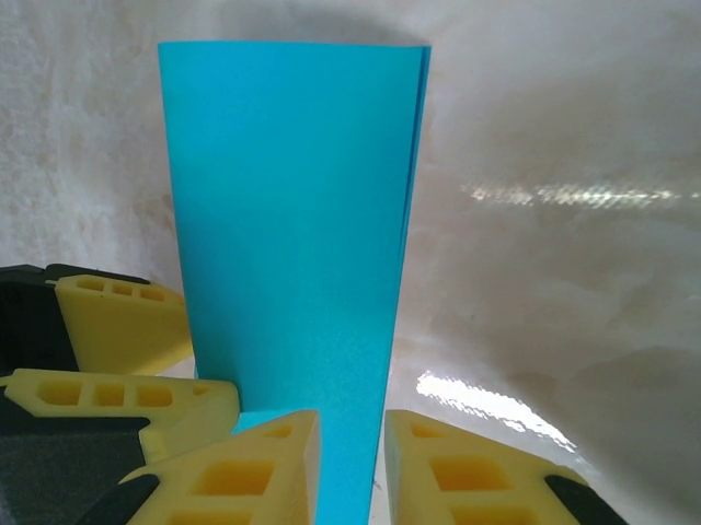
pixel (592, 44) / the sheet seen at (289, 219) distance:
7.7 centimeters
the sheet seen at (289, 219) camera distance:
11.5 centimeters
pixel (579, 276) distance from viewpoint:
8.7 centimeters
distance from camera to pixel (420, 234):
11.1 centimeters
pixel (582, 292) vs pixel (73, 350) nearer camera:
pixel (582, 292)
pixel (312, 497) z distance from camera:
8.1 centimeters
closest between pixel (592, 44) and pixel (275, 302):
pixel (592, 44)
